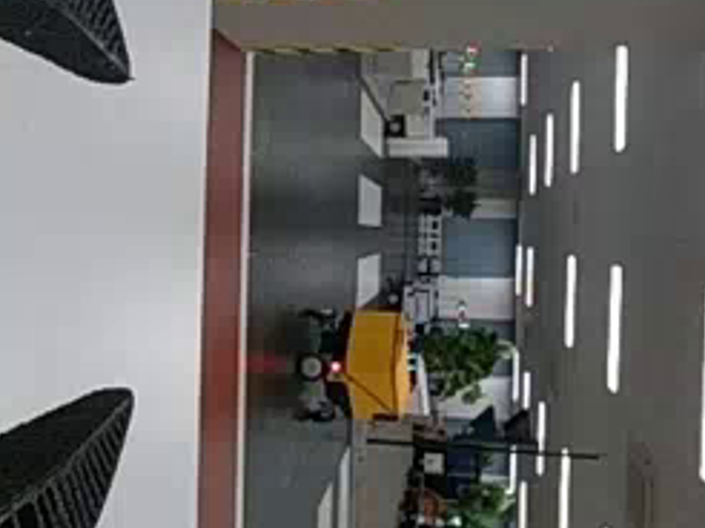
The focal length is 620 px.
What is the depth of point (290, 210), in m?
4.278
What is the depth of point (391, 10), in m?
2.394
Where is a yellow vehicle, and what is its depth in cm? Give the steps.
Location: (359, 371)
Edge pixels: (359, 311), (364, 417)
Size in the image = √((364 − 359)² + (417 − 311)²) = 106 px
True size ≈ 72.2 cm
Depth = focal length × true size ÷ size in the image = 620 × 72.2 ÷ 106 = 422.3 cm
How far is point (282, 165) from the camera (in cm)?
404.4
